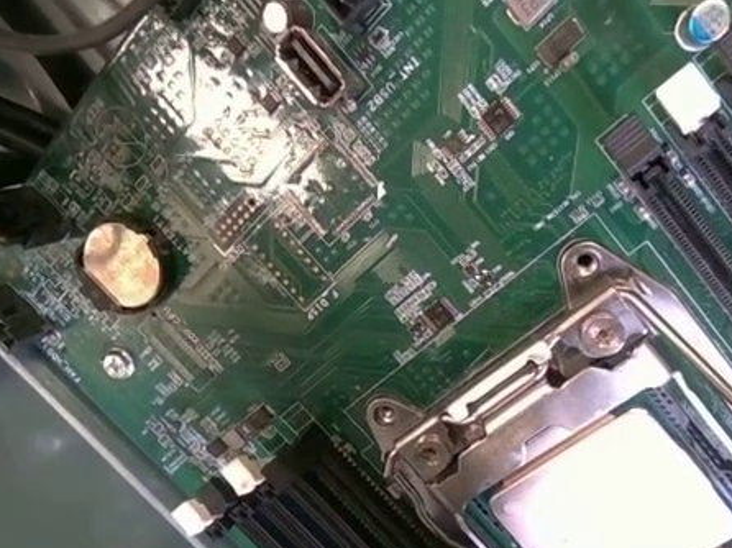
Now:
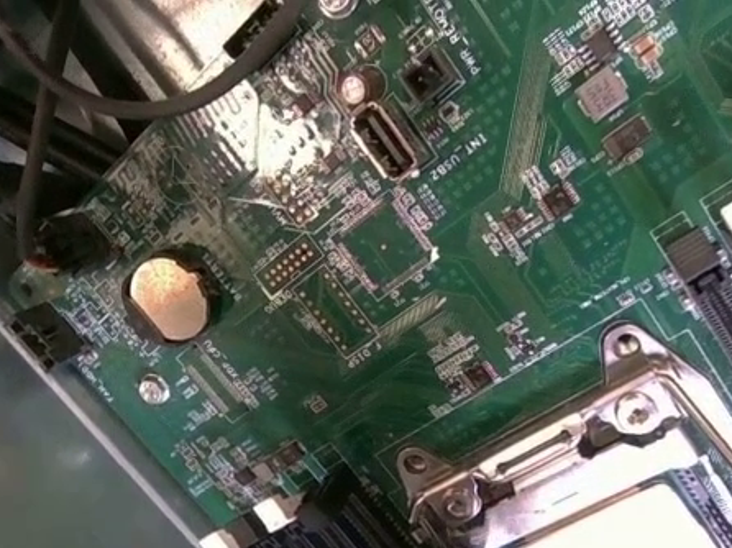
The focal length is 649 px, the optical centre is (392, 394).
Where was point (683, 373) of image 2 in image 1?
[647, 287]
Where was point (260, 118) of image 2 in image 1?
[194, 67]
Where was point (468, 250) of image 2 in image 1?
[414, 181]
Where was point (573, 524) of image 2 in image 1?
[550, 461]
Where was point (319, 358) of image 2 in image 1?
[277, 313]
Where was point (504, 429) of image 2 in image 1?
[471, 368]
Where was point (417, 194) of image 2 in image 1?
[357, 128]
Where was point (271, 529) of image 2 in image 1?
[240, 492]
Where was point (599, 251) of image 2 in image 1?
[546, 167]
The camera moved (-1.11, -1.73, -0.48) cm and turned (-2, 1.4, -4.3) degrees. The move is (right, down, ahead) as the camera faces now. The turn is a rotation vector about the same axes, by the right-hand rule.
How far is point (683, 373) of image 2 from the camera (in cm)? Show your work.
In image 1: (647, 287)
Lens distortion: small
Without the rotation = (647, 287) rotated by (2, -1.4, 4.3) degrees = (638, 284)
Shift in y = 284 - 373 = -89 px
Pixels from centre = 284 - 394 = -110 px
Depth = (focal length × move down - pixels from centre × move ahead) / shift = (649 × (-1.73) - (-110) × (-0.48)) / (-89) = (-1122.77 - 52.8) / (-89) = -1175.57 / (-89) = 13.2 cm
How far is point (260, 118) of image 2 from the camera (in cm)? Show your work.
In image 1: (194, 67)
Lens distortion: small
Without the rotation = (194, 67) rotated by (2, -1.4, 4.3) degrees = (199, 20)
Shift in y = 20 - 118 = -98 px
Pixels from centre = 20 - 394 = -374 px
Depth = (focal length × move down - pixels from centre × move ahead) / shift = (649 × (-1.73) - (-374) × (-0.48)) / (-98) = (-1122.77 - 179.52) / (-98) = -1302.29 / (-98) = 13.3 cm
